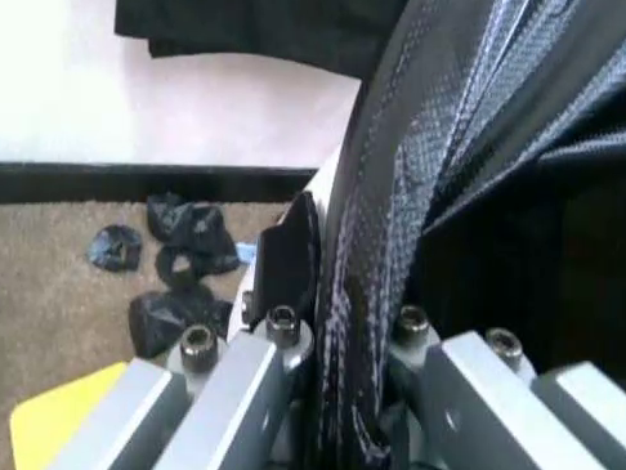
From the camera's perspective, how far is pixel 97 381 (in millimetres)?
415

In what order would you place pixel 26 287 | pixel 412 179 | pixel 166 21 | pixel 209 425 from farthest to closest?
pixel 26 287, pixel 166 21, pixel 412 179, pixel 209 425

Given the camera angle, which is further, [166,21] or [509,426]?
[166,21]

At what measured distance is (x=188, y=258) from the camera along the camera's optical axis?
55.1 cm

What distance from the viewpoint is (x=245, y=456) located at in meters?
0.07

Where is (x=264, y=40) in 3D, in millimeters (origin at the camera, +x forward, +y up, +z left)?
(414, 147, 49)

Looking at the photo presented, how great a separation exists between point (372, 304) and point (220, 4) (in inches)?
13.47

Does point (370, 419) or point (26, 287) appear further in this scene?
point (26, 287)

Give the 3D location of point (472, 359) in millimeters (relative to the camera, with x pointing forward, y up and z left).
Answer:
(79, -17, -29)

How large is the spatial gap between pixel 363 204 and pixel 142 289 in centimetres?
47.6

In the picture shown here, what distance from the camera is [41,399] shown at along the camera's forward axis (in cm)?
39.2

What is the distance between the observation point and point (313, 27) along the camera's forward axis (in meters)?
0.42

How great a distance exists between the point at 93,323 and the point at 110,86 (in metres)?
0.20

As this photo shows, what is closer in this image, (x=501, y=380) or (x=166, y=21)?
(x=501, y=380)

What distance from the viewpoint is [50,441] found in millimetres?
380

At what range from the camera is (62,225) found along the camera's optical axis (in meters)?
0.51

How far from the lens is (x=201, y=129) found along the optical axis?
1.725 feet

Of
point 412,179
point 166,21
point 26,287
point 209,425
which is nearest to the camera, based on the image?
point 209,425

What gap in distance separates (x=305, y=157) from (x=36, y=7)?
14.16 inches

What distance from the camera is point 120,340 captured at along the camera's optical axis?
469 mm

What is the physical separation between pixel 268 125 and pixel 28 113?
282 millimetres

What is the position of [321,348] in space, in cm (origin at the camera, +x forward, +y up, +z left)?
(9.3, -1.9, -0.2)

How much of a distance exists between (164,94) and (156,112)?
0.073 ft
